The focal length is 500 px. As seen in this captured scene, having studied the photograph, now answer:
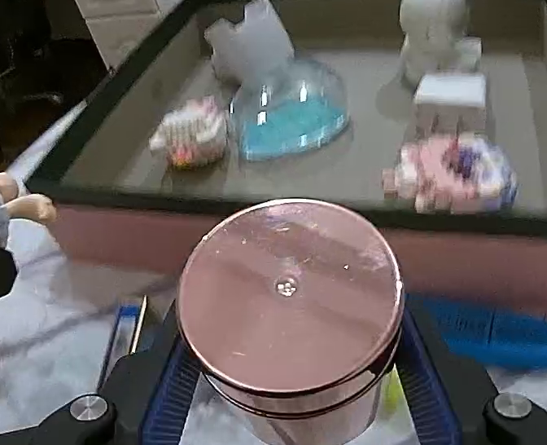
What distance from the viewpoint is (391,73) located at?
32.2 centimetres

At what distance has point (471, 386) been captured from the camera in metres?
0.08

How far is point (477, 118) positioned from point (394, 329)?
0.18 m

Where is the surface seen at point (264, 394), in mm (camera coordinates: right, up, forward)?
(-2, -30, 84)

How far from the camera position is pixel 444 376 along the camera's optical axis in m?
0.09

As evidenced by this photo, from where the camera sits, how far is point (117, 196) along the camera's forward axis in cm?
22.2

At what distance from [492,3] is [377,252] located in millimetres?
294

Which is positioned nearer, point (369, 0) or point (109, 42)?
point (369, 0)

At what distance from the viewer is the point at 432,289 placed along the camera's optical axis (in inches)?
7.78

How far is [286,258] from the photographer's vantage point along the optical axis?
0.322ft

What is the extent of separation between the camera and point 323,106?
1.006 ft

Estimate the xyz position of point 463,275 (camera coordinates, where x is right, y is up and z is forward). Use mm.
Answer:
(73, -21, 185)

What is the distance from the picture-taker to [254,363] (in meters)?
0.09

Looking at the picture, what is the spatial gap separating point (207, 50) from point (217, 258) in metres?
0.34

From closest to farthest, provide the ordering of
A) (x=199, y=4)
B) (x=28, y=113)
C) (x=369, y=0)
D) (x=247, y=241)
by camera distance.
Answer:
(x=247, y=241), (x=369, y=0), (x=199, y=4), (x=28, y=113)

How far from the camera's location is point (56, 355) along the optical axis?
230 mm

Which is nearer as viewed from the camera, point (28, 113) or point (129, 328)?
point (129, 328)

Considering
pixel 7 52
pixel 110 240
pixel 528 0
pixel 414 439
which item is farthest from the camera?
pixel 7 52

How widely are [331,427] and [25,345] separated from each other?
0.655 feet

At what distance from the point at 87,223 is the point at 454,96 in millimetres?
203

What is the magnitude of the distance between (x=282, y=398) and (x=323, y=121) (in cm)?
23.4

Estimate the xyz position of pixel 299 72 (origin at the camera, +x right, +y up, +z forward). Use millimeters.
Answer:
(17, 99, 323)

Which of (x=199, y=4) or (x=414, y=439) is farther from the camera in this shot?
(x=199, y=4)
